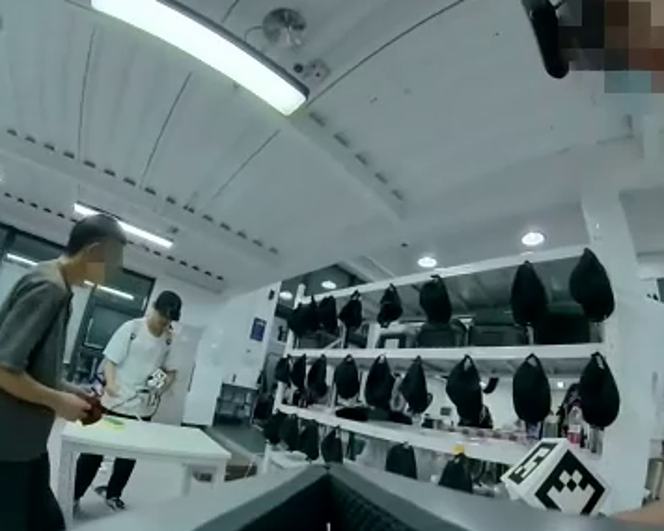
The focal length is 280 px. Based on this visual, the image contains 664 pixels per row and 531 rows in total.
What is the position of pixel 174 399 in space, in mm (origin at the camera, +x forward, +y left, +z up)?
(3662, 2477, -2000)

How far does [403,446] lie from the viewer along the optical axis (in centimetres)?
109.2

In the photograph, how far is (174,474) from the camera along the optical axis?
7.127 ft

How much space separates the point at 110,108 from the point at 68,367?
391.8cm

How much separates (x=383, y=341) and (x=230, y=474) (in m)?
2.291

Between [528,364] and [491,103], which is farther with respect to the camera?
[491,103]

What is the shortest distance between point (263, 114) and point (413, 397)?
1858mm

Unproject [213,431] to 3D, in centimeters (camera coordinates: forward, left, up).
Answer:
(371.3, 190.0, -256.7)

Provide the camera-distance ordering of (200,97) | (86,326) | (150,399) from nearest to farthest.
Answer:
(150,399)
(200,97)
(86,326)

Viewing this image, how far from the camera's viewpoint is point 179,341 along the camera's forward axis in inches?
158.62

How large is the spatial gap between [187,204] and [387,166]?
86.64 inches

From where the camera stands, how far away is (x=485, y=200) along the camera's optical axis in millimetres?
2073

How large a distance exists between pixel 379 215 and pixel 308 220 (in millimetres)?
765

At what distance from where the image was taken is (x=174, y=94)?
1803 millimetres

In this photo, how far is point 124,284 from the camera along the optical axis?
413.5cm

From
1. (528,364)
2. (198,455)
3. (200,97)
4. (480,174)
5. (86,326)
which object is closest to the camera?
(528,364)

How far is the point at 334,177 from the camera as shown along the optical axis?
2458 millimetres

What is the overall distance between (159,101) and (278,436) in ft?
8.599

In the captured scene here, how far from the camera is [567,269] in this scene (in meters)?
1.087

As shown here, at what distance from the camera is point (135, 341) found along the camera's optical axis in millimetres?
1536

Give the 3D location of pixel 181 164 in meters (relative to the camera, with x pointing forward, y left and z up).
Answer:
(2.473, 1.378, 0.993)

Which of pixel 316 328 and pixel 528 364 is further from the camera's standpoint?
pixel 316 328

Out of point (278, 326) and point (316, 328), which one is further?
point (278, 326)
